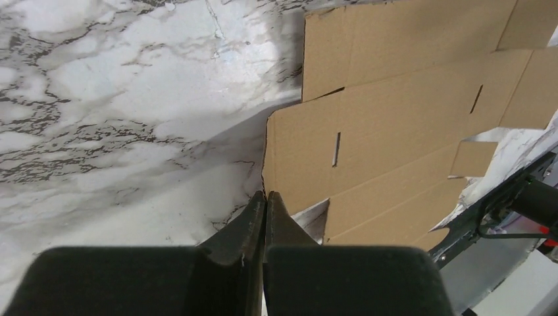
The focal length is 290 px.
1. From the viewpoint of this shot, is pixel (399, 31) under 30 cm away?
yep
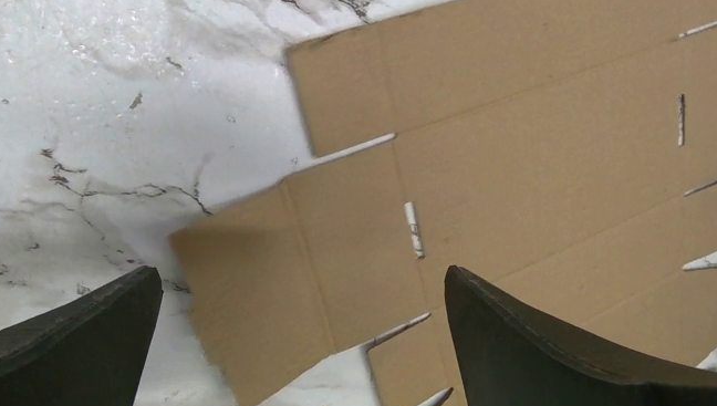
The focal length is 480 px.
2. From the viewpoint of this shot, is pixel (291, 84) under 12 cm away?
nope
